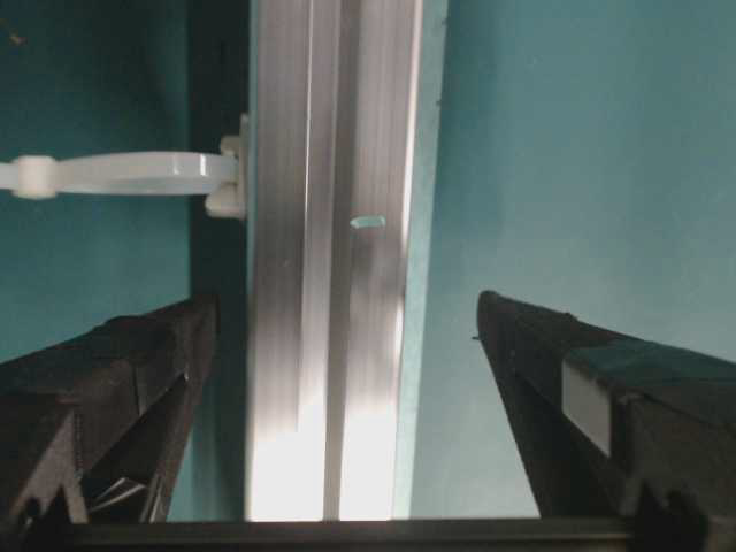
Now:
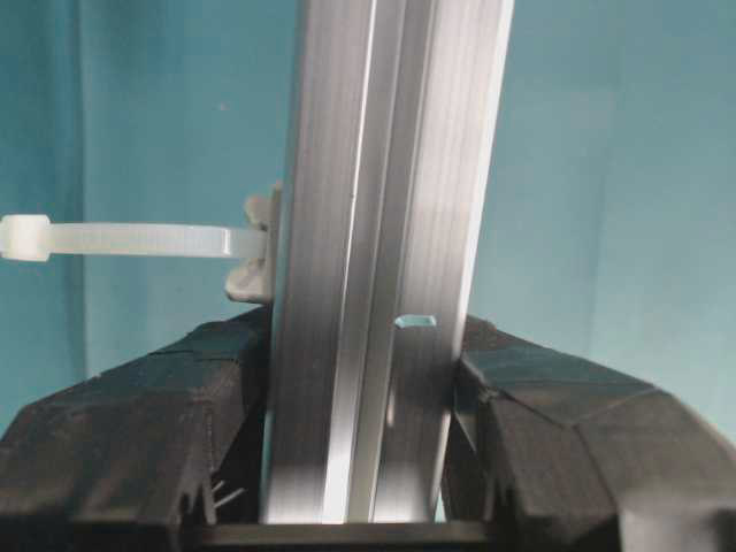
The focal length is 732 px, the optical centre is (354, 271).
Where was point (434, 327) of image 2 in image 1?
moved
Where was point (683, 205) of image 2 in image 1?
out of view
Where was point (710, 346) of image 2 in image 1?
out of view
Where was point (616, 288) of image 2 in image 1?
out of view
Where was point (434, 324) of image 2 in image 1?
moved
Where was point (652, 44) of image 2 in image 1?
out of view
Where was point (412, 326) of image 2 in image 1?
moved
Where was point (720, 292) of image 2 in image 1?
out of view
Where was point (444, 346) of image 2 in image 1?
moved
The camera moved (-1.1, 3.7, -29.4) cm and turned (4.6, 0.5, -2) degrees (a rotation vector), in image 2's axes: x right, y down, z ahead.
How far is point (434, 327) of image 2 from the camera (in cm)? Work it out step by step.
Match in image 1: it moved, so can't triangulate
Depth by eye ≈ 11.1 cm
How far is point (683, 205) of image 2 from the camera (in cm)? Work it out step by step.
Match in image 1: out of view, so can't triangulate
Depth by eye ≈ 47.6 cm
